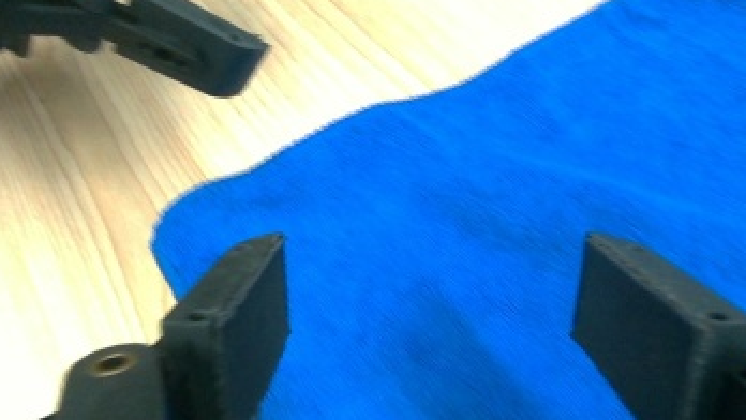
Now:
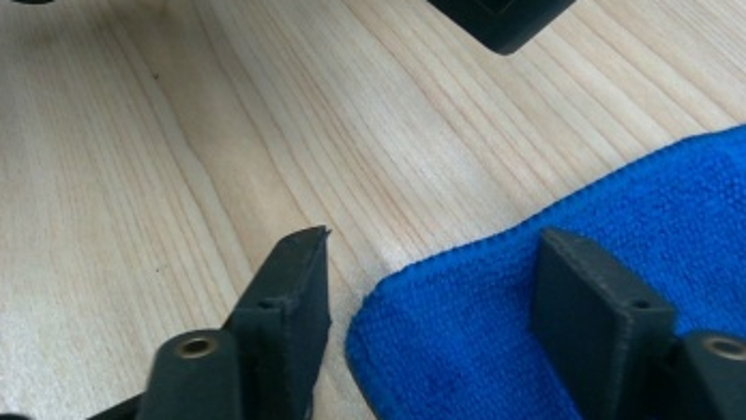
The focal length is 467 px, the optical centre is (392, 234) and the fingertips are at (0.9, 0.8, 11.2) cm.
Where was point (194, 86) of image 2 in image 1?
[69, 105]
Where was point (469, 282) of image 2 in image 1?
[231, 200]
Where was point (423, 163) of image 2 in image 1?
[218, 138]
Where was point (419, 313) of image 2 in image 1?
[196, 221]
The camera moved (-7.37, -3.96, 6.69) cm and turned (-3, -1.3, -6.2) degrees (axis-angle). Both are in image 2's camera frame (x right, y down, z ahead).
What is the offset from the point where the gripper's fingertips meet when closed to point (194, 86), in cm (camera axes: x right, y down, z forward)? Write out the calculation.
In image 1: (69, 105)
Lens distortion: small
Corrected for the turn = (69, 105) rotated by (3, 1.3, 6.2) degrees = (96, 47)
Parallax in x = 96 − 194 = -98 px
Pixels from centre = 96 − 392 = -296 px
Depth = (focal length × move right − pixels from centre × move ahead) / parallax = (467 × (-7.37) − (-296) × 6.69) / (-98) = (-3441.79 − (-1980.24)) / (-98) = -1461.55 / (-98) = 14.9 cm
Right of the camera = (x − centre x) × depth / focal length = (194 − 392) × 14.9 / 467 = -6.3 cm
Down from the camera = (y − centre y) × depth / focal length = (86 − 234) × 14.9 / 467 = -4.7 cm
From the fingertips = (right, down, depth) − fingertips = (-6.3, -4.7, 14.9) − (0.9, 0.8, 11.2) = (-7.2, -5.5, 3.7) cm
Between the fingers? no
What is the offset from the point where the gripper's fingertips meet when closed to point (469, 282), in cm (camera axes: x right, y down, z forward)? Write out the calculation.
In image 1: (231, 200)
Lens distortion: small
Corrected for the turn = (231, 200) rotated by (3, 1.3, 6.2) degrees = (248, 159)
Parallax in x = 248 − 469 = -221 px
Pixels from centre = 248 − 392 = -144 px
Depth = (focal length × move right − pixels from centre × move ahead) / parallax = (467 × (-7.37) − (-144) × 6.69) / (-221) = (-3441.79 − (-963.36)) / (-221) = -2478.43 / (-221) = 11.2 cm
Right of the camera = (x − centre x) × depth / focal length = (469 − 392) × 11.2 / 467 = 1.8 cm
Down from the camera = (y − centre y) × depth / focal length = (282 − 234) × 11.2 / 467 = 1.2 cm
From the fingertips = (right, down, depth) − fingertips = (1.8, 1.2, 11.2) − (0.9, 0.8, 11.2) = (0.9, 0.4, 0.0) cm
Between the fingers? yes
